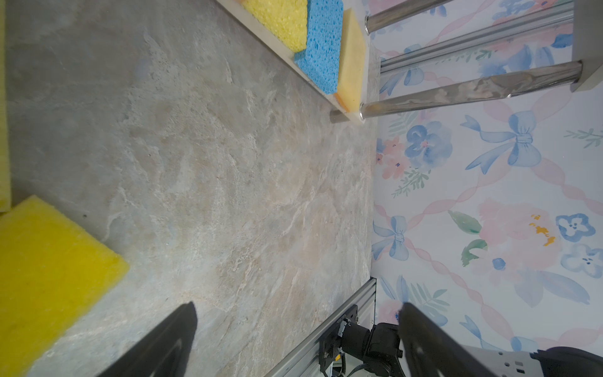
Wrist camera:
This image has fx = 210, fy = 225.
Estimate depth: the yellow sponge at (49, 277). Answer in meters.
0.128
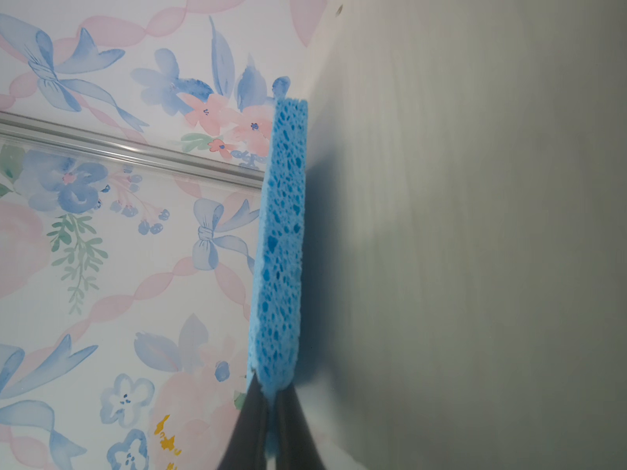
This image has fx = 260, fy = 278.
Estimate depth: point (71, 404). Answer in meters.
0.334
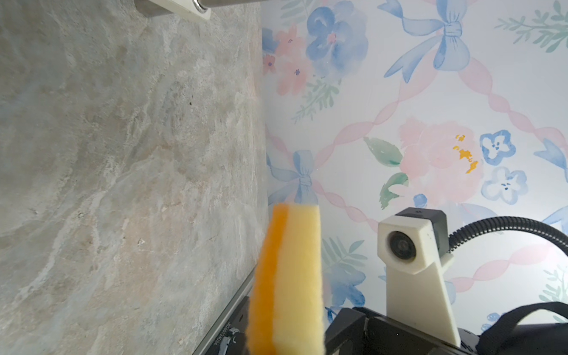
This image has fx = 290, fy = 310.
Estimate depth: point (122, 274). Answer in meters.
0.274
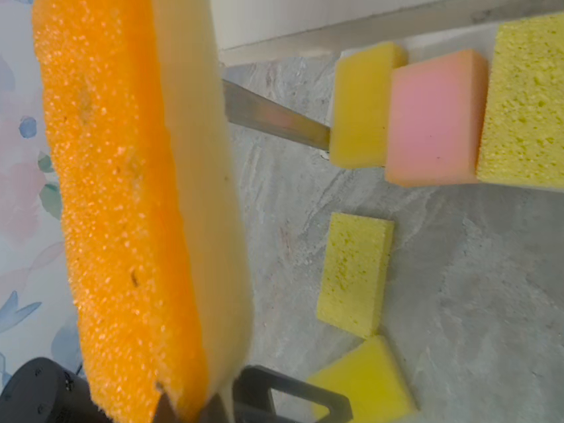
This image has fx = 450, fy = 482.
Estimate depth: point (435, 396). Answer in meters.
0.474
